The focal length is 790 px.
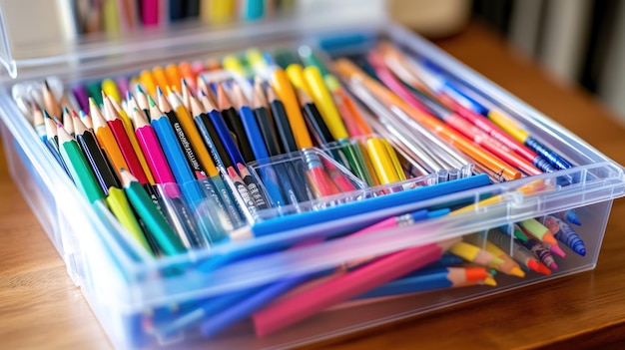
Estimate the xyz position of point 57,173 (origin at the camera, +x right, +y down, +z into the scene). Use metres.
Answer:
(-0.18, 0.00, 0.57)

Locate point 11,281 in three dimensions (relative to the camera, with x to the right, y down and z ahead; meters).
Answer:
(-0.22, 0.08, 0.59)

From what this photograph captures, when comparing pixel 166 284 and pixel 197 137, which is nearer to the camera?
pixel 166 284

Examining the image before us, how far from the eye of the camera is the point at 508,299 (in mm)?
575

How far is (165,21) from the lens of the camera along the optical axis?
0.82m

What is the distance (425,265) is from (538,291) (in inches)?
4.0

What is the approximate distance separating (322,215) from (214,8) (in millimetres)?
373

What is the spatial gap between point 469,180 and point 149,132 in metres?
0.24

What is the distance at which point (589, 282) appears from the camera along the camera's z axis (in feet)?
1.96

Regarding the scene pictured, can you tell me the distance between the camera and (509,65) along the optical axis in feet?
3.16

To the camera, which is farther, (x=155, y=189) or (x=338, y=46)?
(x=338, y=46)

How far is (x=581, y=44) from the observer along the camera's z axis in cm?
127

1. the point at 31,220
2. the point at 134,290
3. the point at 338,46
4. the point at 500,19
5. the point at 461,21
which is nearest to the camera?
the point at 134,290

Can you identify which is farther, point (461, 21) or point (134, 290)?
point (461, 21)

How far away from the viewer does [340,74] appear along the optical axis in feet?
2.57

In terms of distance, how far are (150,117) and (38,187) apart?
4.5 inches

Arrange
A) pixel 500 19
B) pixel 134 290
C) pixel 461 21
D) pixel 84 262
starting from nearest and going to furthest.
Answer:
pixel 134 290 → pixel 84 262 → pixel 461 21 → pixel 500 19

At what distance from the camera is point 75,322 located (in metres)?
0.55

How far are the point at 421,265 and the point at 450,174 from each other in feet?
0.30

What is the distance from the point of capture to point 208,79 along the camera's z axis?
743 millimetres

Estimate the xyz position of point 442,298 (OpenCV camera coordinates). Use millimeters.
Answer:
(93, 88, 564)

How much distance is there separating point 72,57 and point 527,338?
1.60 ft

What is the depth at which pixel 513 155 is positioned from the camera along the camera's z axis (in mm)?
628
